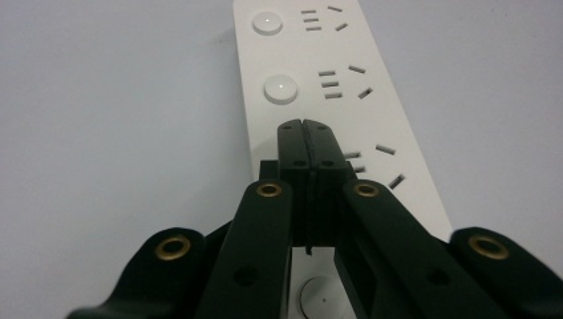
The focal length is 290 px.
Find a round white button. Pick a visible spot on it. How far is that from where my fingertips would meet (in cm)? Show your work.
Where the fingertips would meet: at (294, 147), depth ≈ 10.8 cm
Round white button: at (280, 87), depth ≈ 12.9 cm
Forward = object depth - fingertip depth = 12.9 - 10.8 = 2.1 cm
Right of the fingertips ≈ -0.5 cm
Down from the fingertips ≈ -2.8 cm
Total distance = √(forward² + right² + down²) = √(2.1² + (-0.5)² + (-2.8)²) = 3.5 cm
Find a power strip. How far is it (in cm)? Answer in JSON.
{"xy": [315, 76], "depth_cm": 13.5}
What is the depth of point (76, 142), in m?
0.149
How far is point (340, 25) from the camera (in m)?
0.149
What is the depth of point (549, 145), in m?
0.153
